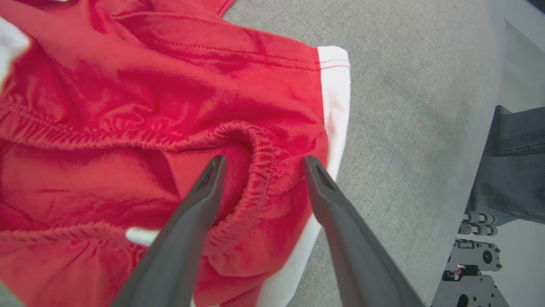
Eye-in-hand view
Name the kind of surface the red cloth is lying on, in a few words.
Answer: A grey, speckled surface.
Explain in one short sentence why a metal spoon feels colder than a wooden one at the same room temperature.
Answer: Metal conducts heat away from your hand faster than wood does.
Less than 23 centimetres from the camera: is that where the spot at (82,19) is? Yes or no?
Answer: yes
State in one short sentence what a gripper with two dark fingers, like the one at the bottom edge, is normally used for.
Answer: It is normally used to grasp and move objects.
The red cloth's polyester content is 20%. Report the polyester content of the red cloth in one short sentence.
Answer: The red cloth's polyester content is 20%.
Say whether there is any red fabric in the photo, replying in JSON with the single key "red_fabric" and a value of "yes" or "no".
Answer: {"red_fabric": "yes"}
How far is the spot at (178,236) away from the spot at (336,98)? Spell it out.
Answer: thirteen centimetres
